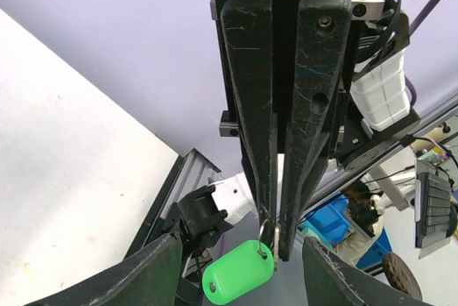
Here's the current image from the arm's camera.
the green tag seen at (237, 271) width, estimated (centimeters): 2.1
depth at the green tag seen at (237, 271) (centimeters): 16.5
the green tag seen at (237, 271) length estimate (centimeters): 3.9
